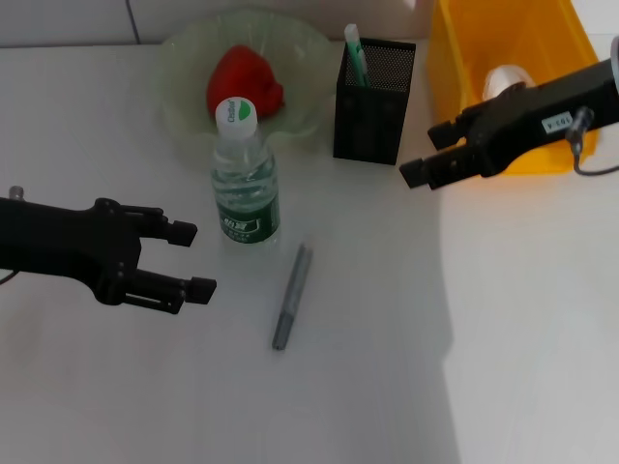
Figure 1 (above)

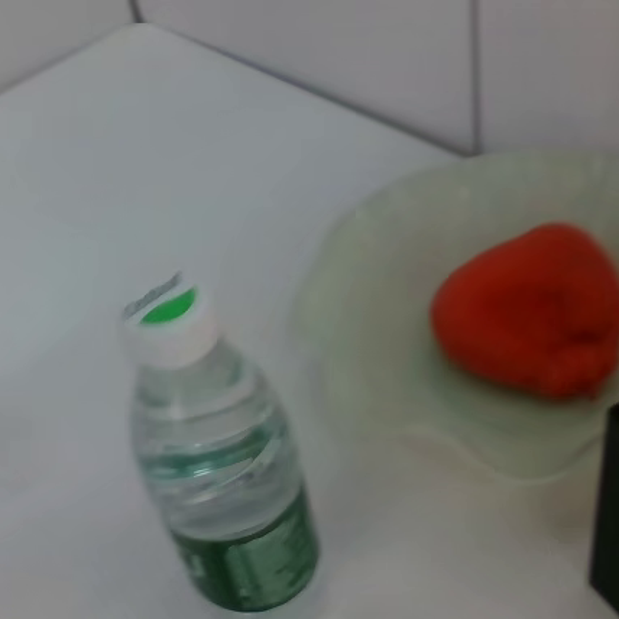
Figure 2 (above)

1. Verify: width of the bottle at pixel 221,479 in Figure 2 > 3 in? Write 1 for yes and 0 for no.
0
